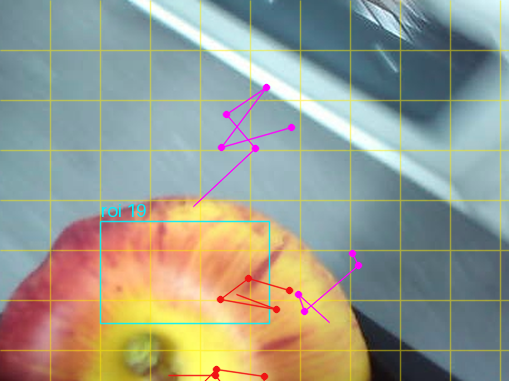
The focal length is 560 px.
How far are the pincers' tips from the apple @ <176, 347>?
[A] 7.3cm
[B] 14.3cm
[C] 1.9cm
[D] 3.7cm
[D] 3.7cm
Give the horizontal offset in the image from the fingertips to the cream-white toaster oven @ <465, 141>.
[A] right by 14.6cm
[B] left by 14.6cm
[A] right by 14.6cm
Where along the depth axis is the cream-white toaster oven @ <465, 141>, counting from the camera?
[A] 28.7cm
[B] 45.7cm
[A] 28.7cm
